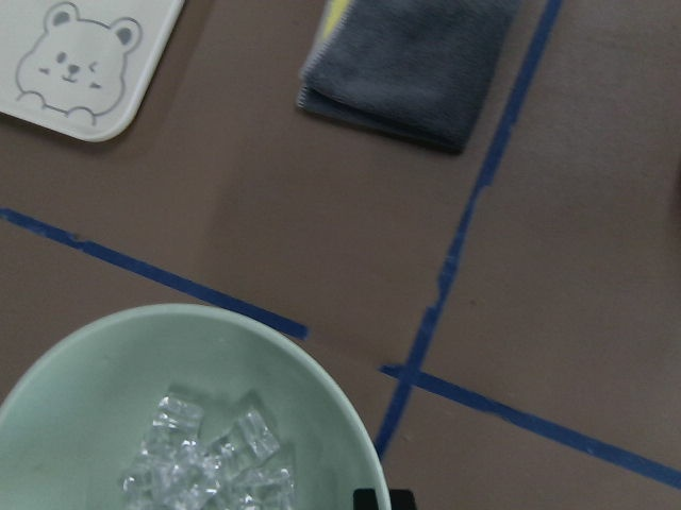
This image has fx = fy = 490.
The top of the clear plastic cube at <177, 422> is 13 cm above the work surface.
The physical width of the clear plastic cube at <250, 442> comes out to 2 cm.
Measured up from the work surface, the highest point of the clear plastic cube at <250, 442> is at 12 cm.
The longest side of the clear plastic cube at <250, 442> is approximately 3 cm.
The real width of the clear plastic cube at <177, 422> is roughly 2 cm.
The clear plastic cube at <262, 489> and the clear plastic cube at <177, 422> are 4 cm apart.
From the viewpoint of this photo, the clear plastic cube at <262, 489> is 20 cm away.
